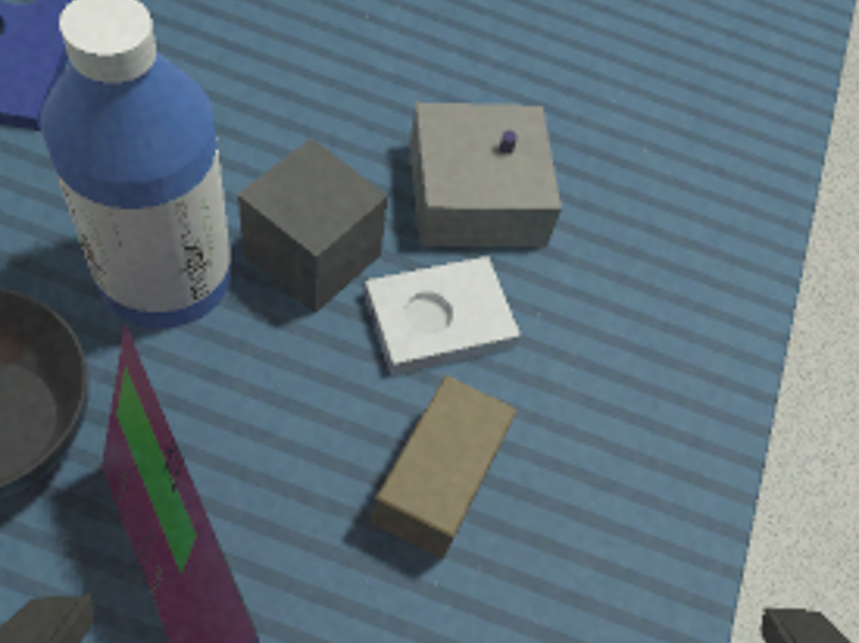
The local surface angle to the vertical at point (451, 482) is 90°.
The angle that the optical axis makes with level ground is 58°.
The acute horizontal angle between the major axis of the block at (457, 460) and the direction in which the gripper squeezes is 65°.
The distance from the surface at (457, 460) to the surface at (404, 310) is 10 cm.
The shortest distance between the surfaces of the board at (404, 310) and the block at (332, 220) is 1 cm.
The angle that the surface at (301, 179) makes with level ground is 0°.
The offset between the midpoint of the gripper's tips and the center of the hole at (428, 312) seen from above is 21 cm.
